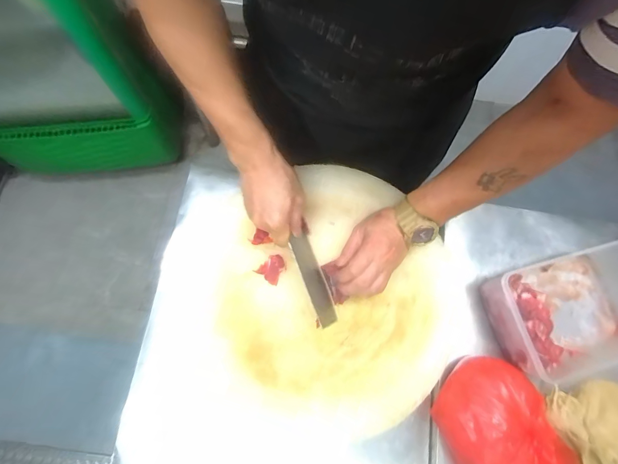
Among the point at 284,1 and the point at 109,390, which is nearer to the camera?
the point at 284,1

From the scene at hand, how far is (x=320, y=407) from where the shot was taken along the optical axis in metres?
0.469

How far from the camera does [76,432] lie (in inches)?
46.27

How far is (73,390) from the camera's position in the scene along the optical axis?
122.0 centimetres

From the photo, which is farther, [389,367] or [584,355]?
[584,355]

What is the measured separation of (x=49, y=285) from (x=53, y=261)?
10.0 cm

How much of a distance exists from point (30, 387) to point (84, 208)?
2.248 feet

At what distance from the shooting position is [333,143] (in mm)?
591

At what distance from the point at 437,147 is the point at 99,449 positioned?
1447 millimetres

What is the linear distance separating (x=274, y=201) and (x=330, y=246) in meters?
0.150

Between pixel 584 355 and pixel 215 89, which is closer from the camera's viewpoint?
pixel 215 89

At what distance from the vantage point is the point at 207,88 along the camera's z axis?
40.0 cm

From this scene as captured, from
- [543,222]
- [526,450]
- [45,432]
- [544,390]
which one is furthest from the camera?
[45,432]

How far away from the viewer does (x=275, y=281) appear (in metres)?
0.526

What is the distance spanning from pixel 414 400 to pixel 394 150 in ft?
1.316

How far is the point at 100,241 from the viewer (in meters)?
1.392

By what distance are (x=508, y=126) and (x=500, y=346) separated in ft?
1.201

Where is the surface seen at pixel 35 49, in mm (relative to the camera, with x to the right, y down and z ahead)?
(-804, -538, 981)

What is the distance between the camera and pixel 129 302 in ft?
4.383

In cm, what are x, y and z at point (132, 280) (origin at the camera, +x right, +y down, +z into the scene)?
(-72.6, 20.0, 136.8)

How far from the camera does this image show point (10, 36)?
930 mm

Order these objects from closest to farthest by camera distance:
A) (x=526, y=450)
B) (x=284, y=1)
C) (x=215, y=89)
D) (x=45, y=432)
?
(x=284, y=1), (x=215, y=89), (x=526, y=450), (x=45, y=432)

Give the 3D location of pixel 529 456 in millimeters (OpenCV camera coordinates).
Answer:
(294, 299, 445)
